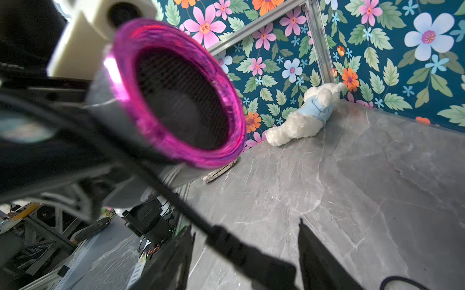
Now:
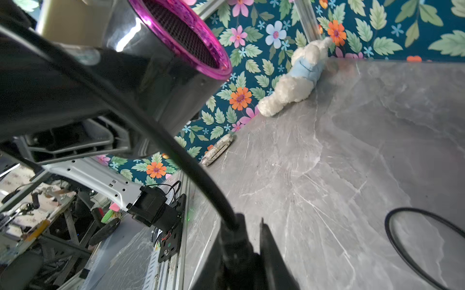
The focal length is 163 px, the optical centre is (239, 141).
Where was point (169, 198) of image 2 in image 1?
[164, 209]
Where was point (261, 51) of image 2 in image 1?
[276, 83]
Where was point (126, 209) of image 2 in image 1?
[121, 215]
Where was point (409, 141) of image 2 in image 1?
[412, 205]
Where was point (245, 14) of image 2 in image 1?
[267, 48]
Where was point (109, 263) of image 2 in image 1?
[91, 264]
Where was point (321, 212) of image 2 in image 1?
hidden
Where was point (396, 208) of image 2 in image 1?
[392, 275]
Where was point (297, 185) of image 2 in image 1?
[294, 225]
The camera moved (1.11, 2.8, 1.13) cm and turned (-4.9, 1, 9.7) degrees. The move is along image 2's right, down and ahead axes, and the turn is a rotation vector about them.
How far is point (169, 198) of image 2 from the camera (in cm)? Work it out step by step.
Match in image 1: (164, 209)
Lens distortion: small
Without the rotation = (164, 209) rotated by (4.9, -1, -9.7) degrees = (174, 205)
Parallax in y = 205 − 198 = 7 px, too small to triangulate
Depth by eye ≈ 66.6 cm
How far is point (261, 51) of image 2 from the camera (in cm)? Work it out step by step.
Match in image 1: (276, 83)
Lens distortion: small, but non-square pixels can throw off triangulation
Depth by eye ≈ 66.3 cm
